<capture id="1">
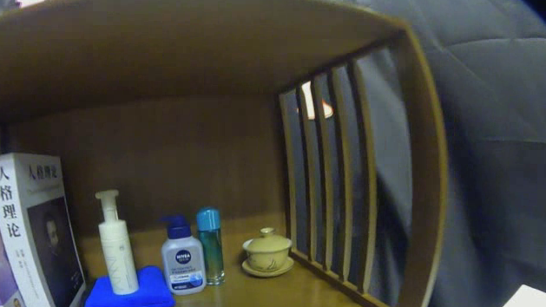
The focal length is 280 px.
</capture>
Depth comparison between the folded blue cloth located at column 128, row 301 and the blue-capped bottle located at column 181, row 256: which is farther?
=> the blue-capped bottle
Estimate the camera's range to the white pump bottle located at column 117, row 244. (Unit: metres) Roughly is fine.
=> about 0.33 m
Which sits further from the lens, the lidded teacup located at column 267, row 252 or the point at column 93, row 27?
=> the lidded teacup located at column 267, row 252
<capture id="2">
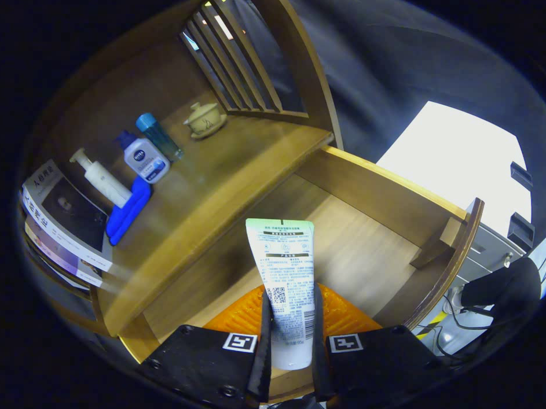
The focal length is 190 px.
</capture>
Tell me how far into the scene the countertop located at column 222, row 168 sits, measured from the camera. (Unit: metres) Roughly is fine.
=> about 0.24 m
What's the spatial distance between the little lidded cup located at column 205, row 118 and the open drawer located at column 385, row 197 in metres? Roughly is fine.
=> about 0.36 m
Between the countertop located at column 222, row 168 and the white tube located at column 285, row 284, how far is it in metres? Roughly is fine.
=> about 0.19 m
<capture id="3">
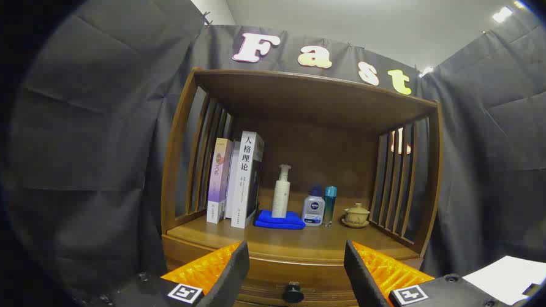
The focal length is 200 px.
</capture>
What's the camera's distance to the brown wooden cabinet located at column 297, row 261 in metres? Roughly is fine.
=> about 0.30 m
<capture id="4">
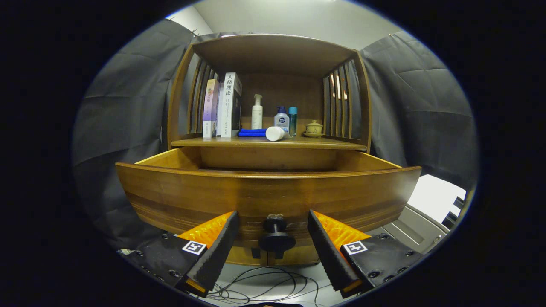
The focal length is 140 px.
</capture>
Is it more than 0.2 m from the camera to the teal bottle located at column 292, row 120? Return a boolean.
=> true
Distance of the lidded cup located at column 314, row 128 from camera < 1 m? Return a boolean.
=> true
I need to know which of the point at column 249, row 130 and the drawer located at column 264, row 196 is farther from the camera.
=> the point at column 249, row 130
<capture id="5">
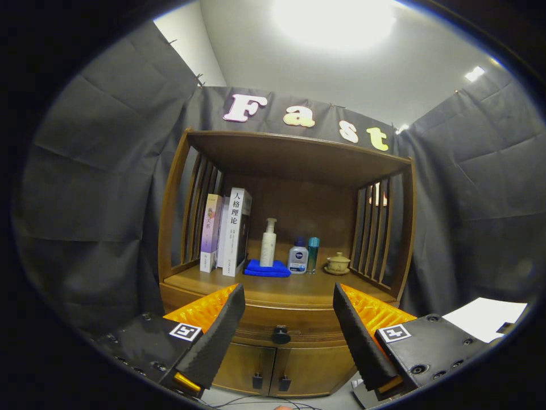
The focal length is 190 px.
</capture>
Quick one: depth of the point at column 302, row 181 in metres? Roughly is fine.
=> about 0.72 m
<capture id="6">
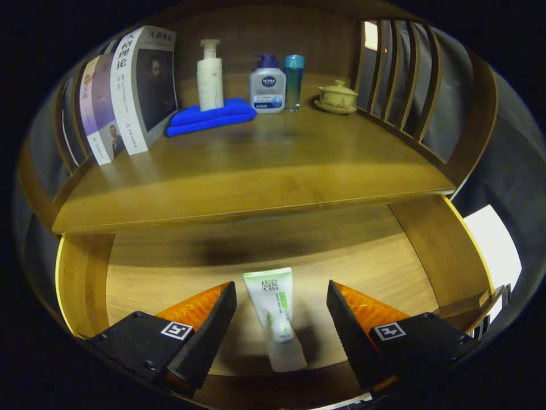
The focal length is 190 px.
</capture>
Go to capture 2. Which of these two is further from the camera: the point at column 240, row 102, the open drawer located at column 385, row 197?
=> the point at column 240, row 102
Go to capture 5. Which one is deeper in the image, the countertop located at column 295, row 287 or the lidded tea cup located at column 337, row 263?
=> the lidded tea cup
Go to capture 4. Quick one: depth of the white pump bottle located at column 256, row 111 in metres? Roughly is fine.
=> about 0.52 m
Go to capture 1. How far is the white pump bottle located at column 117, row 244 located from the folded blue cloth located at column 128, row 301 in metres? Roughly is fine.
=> about 0.10 m
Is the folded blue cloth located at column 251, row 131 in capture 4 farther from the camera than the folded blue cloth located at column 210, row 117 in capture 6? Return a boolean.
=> true
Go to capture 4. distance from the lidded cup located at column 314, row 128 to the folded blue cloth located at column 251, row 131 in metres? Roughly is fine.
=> about 0.26 m
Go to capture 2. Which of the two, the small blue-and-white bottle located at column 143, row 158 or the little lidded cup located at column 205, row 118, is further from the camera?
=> the little lidded cup
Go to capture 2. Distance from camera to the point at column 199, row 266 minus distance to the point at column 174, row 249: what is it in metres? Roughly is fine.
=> about 0.11 m
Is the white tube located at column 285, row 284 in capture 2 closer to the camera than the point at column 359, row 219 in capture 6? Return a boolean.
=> true
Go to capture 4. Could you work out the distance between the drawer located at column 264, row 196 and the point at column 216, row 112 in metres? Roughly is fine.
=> about 0.41 m
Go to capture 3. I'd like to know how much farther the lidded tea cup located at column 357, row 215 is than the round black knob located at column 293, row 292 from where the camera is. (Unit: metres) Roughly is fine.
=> about 0.29 m
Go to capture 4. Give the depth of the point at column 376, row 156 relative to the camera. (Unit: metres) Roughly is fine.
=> about 0.86 m
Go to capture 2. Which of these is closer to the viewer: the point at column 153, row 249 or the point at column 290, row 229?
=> the point at column 290, row 229
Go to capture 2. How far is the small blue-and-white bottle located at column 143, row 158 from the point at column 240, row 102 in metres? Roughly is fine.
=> about 0.24 m
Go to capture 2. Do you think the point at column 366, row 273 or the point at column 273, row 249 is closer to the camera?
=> the point at column 273, row 249
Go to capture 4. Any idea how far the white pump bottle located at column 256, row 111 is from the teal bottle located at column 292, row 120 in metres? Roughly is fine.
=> about 0.15 m
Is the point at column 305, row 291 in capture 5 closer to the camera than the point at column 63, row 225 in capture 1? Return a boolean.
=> false
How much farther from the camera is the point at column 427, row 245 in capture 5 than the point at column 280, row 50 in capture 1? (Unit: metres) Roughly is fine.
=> 0.46 m
